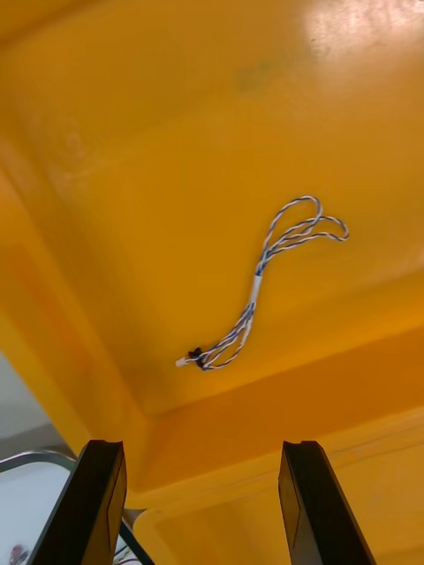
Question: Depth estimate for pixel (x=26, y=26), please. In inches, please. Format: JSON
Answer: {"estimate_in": 7.3}

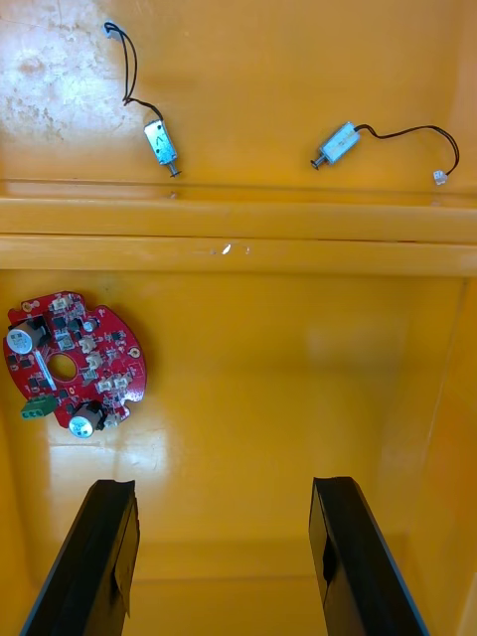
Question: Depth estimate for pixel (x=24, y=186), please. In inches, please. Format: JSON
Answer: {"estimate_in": 8.5}

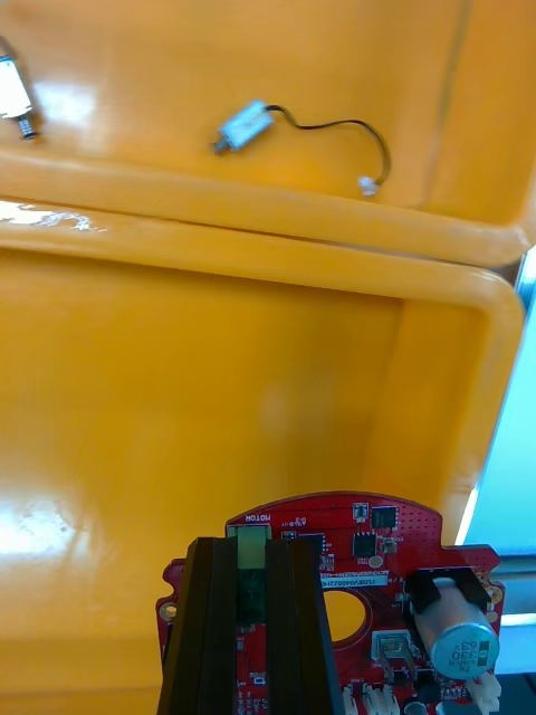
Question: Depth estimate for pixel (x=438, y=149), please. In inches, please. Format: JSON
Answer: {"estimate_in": 8.3}

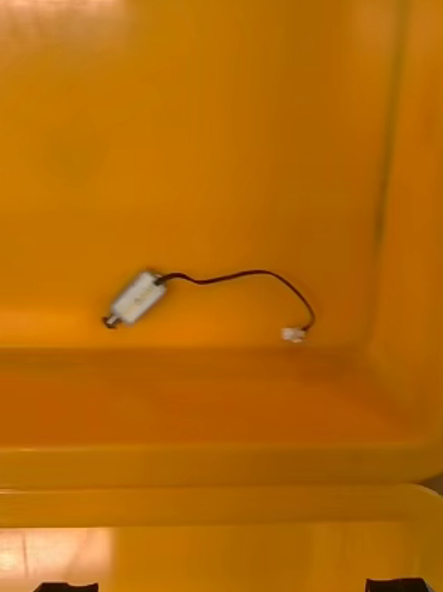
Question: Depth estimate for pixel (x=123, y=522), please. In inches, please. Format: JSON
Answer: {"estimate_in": 7.3}

